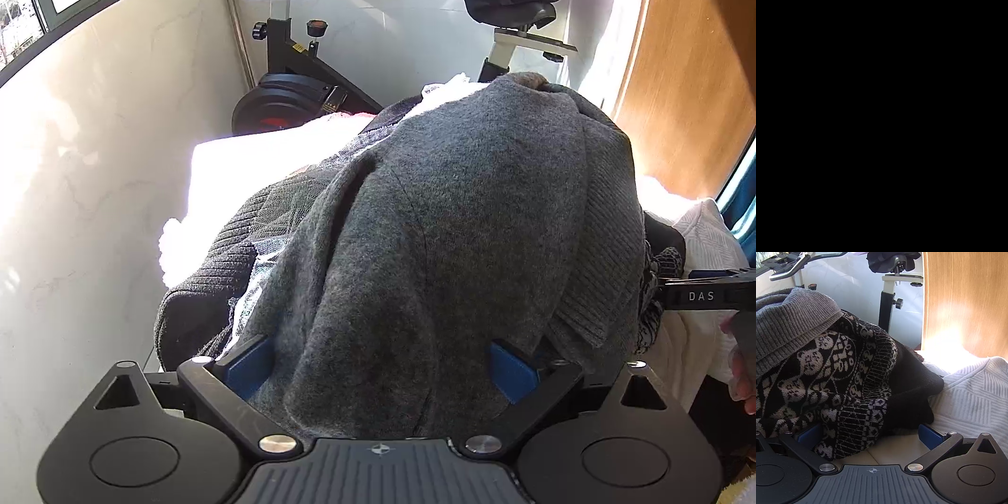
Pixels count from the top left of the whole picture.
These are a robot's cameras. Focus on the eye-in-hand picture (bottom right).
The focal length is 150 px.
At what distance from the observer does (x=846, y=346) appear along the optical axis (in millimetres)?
185

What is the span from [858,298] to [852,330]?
3.169 ft

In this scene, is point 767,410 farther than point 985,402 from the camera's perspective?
No

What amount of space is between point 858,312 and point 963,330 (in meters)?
0.925

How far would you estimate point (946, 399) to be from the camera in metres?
0.190

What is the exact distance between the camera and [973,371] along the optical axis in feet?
0.713

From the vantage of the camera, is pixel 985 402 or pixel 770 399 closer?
pixel 770 399

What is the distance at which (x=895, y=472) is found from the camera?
0.171ft

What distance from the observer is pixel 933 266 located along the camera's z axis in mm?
250

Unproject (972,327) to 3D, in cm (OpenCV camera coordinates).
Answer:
(23.8, -13.3, 32.7)

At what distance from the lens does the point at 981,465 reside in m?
0.049

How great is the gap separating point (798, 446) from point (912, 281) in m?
0.664

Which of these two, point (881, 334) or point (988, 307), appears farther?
point (988, 307)

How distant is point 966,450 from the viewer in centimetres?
7.5

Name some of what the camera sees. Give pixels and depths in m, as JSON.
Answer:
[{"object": "tabletop", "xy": [894, 450], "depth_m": 0.139}, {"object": "limp patterned knit", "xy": [814, 372], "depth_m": 0.131}]

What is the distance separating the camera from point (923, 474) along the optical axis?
5.3cm

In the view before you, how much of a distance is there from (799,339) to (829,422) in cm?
8.5

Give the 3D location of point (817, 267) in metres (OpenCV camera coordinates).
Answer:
(-0.476, -0.871, 0.849)
